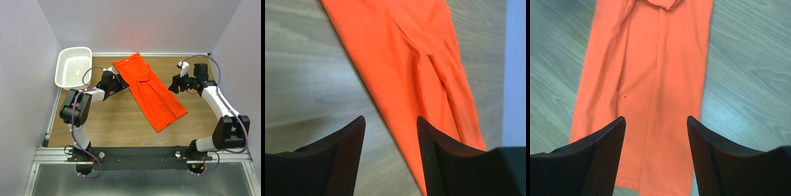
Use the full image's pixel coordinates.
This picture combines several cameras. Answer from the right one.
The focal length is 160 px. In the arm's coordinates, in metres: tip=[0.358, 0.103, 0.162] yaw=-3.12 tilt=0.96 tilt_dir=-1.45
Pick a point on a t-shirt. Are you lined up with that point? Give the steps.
T-shirt: pixel (652, 81)
Spot straight below the gripper: (670, 116)
Offset right in the image ≈ -0.033 m
Offset up in the image ≈ 0.065 m
Image right, in the arm's axes = (cos(yaw), sin(yaw)) = (cos(-3.12), sin(-3.12)) = (-1.000, -0.022)
Image up, in the arm's axes = (-sin(yaw), cos(yaw)) = (0.022, -1.000)
Move = offset right · image right + offset up · image up = -0.033 · (-1.000, -0.022) + 0.065 · (0.022, -1.000) = (0.034, -0.064) m
Goal = tip + move = (0.358, 0.103) + (0.034, -0.064) = (0.392, 0.039) m
Distance to move = √(0.034² + (-0.064)²) = 0.072 m
Lined up (within 0.02 m)? 0.072 ≥ 0.02, so no
